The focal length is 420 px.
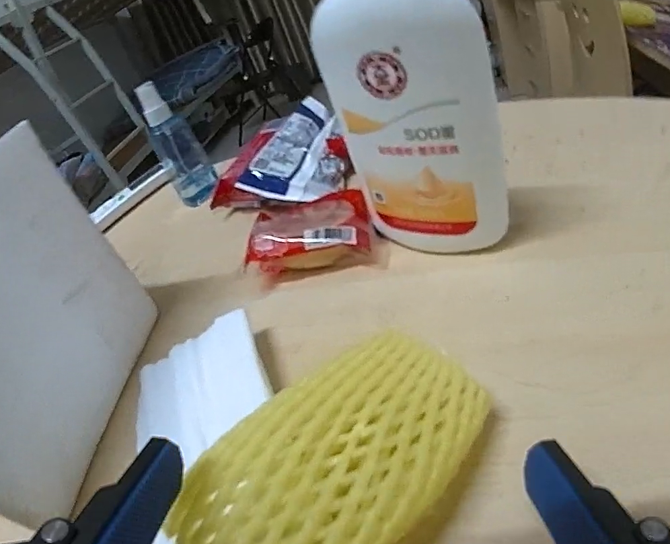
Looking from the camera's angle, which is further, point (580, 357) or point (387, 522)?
point (580, 357)

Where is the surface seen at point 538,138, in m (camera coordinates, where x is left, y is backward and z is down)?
(-0.154, -0.280, -0.107)

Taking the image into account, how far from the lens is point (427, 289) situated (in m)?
0.202

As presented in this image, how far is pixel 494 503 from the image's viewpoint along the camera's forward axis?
0.118 meters

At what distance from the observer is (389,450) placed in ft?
0.363

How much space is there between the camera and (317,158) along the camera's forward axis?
0.984 ft

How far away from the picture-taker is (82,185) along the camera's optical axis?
1.499m

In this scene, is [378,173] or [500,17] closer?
[378,173]

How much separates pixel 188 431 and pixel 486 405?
0.130 meters

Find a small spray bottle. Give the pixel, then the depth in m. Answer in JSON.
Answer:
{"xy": [171, 148], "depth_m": 0.347}

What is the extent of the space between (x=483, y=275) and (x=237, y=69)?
11.345ft

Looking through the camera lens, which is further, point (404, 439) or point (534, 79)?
point (534, 79)

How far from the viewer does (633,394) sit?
0.413 feet

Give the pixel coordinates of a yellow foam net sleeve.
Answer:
[332, 485]

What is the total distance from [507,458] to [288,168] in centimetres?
23.9

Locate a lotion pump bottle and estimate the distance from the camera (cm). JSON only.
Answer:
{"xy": [413, 122], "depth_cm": 16.6}

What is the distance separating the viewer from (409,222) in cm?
21.0

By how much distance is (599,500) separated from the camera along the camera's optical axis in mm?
68

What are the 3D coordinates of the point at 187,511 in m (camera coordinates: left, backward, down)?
(0.044, -0.100, 0.068)

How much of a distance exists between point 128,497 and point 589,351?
0.172 meters
